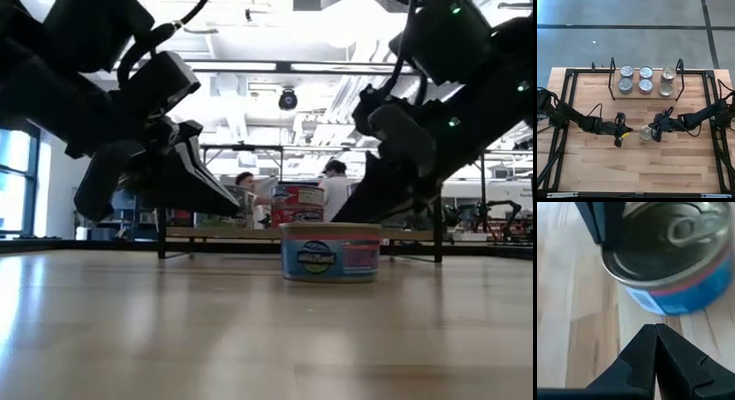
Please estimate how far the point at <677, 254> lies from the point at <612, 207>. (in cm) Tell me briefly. Roughly 5.8 cm in a straight line.
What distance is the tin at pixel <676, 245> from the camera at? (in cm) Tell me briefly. The camera is 15.8 cm from the tin at pixel <676, 245>.
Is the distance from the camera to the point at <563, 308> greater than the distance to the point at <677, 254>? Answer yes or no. Yes.
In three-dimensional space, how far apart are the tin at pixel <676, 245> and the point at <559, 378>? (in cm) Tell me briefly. Just about 12.3 cm.
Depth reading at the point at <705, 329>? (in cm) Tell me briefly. Maybe 16.3 cm.
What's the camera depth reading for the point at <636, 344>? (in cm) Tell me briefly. Roughly 8.4 cm.
